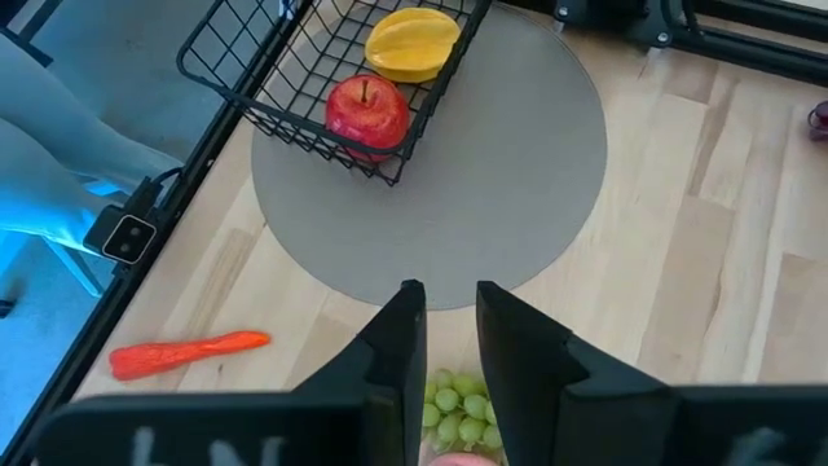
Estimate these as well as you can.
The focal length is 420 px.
1. If the gripper shifted slightly right, as seen from its camera, would its distance to the red apple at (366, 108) become smaller or larger?
A: larger
B: smaller
A: larger
2. If I tell the robot to shift its gripper rightward in the camera frame, will that help it reach the red apple?
A: no
B: yes
A: no
